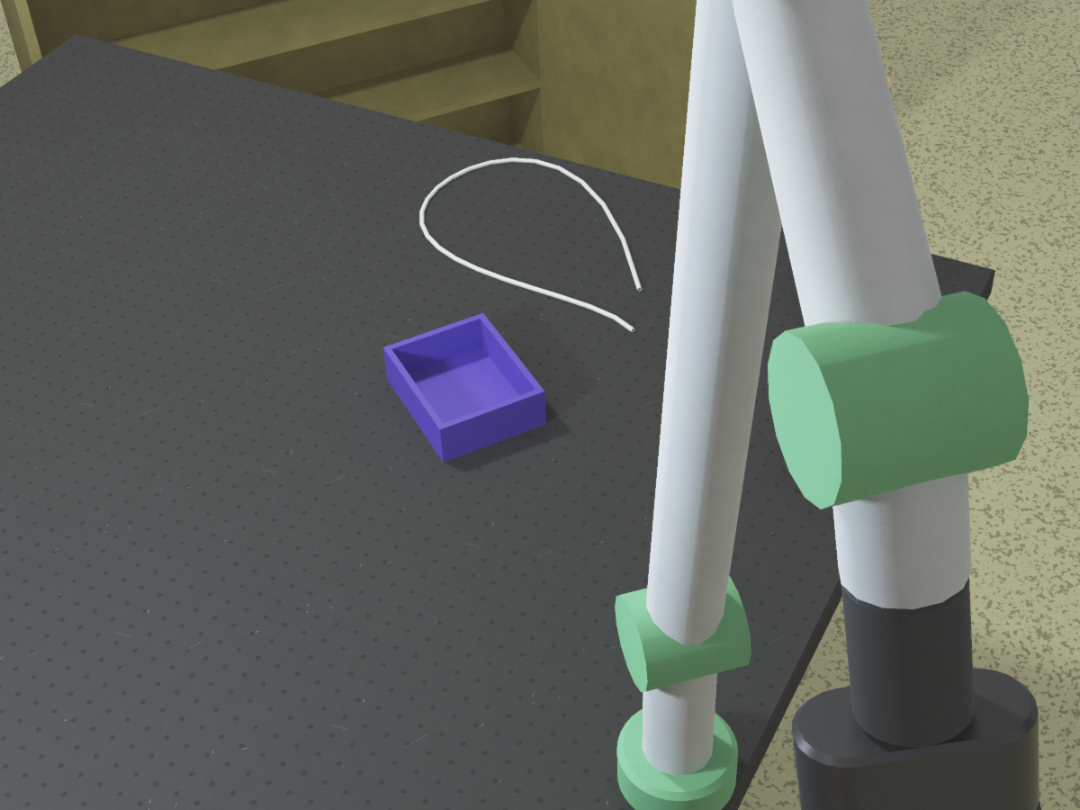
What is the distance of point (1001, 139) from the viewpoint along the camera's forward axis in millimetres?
3128

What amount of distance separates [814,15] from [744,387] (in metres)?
0.25

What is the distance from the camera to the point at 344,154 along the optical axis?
162.2 cm

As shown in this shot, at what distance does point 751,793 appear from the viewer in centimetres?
203.1

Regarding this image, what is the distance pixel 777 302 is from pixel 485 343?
0.27 meters

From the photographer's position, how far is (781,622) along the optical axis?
1144 millimetres

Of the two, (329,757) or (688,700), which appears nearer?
(688,700)

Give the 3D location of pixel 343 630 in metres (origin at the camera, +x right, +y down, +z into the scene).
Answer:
(-0.144, 0.165, 1.153)

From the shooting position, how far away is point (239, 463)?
1.29 m

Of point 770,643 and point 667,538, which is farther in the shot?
point 770,643

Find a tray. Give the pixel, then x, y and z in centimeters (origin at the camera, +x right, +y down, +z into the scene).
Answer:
[464, 386], at (-6.4, -1.6, 134.3)

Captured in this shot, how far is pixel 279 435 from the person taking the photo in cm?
131.1

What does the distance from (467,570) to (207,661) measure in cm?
20.2

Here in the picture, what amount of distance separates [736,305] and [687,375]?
0.06 meters

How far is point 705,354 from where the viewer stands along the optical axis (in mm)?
735

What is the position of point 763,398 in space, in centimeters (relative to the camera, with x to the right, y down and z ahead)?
(18.8, -0.6, 132.3)

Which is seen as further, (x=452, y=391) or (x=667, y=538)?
(x=452, y=391)

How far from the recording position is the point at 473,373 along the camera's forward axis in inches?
53.38
